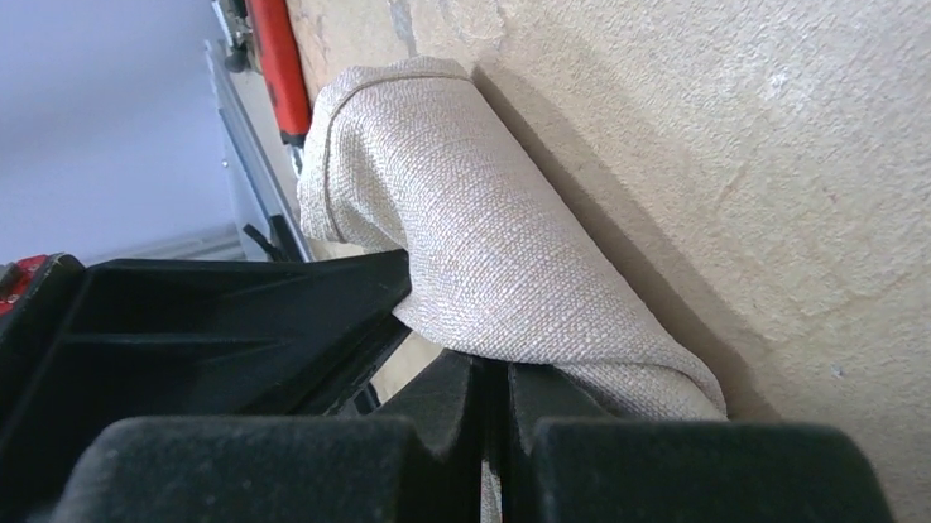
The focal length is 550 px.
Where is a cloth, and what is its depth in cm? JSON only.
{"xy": [422, 181], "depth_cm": 12.1}
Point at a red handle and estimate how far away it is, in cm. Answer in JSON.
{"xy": [265, 1], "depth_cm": 29.2}
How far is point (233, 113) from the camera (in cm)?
52.9
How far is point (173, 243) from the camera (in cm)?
71.2
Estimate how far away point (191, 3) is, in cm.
48.7
